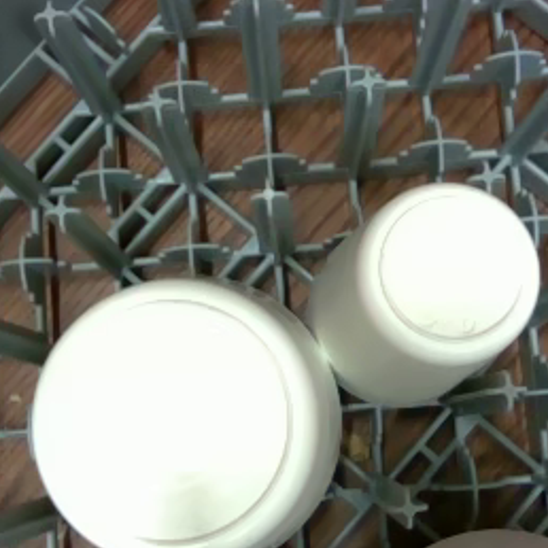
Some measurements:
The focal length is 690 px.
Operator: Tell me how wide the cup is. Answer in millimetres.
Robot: Approximately 59 millimetres
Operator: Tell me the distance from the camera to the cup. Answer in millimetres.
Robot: Approximately 212 millimetres
